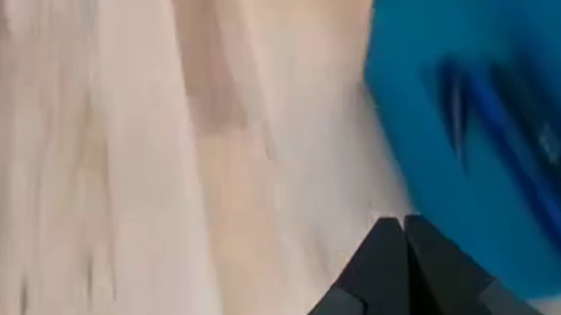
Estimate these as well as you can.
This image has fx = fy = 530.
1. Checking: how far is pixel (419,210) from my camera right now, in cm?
27.4 cm, roughly.
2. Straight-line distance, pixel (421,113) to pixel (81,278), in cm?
17.4 cm
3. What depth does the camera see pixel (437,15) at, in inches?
Estimated at 12.7 in.
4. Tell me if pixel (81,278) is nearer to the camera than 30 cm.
Yes.
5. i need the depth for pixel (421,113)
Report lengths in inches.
Around 9.8 in.
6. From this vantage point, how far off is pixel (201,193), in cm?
Roughly 27.5 cm.
